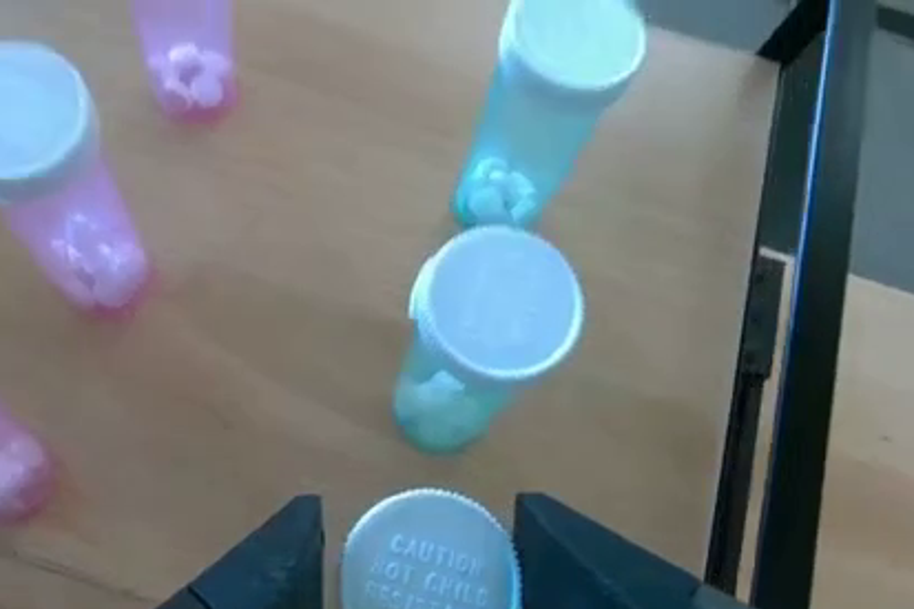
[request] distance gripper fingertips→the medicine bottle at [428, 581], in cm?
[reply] 1.3 centimetres
